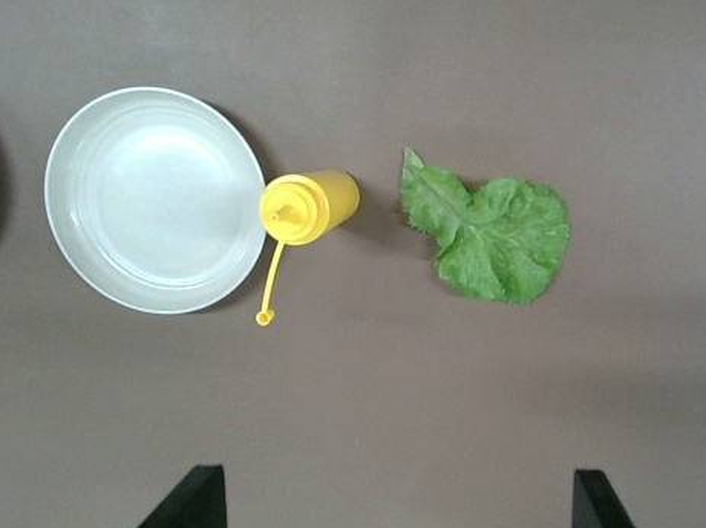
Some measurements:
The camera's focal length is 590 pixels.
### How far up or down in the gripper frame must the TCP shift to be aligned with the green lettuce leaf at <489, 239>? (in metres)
It's 0.042 metres up.

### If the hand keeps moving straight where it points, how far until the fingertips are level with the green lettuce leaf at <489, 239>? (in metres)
0.367 metres forward.

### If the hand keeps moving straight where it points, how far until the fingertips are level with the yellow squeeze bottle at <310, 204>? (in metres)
0.233 metres forward.

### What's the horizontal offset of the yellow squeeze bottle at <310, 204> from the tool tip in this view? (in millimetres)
About 74 millimetres to the left, I think.

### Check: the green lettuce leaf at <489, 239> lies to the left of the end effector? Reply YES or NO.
NO

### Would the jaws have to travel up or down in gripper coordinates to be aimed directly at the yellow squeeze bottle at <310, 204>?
It's up in the gripper's frame.

